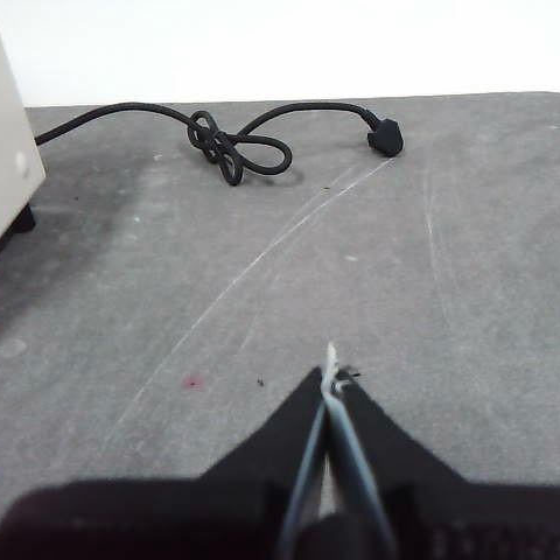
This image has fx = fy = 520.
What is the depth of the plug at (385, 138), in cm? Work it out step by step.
Physical size ≈ 3.5 cm
Edge pixels: (378, 123), (394, 155)
Size in pixels = √((394 - 378)² + (155 - 123)²) = 36 px
Depth = focal length × physical size / size in pixels = 520 × 3.5 / 36 = 50.6 cm
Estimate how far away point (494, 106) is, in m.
0.685
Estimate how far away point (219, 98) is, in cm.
71.0
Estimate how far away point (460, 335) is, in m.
0.315
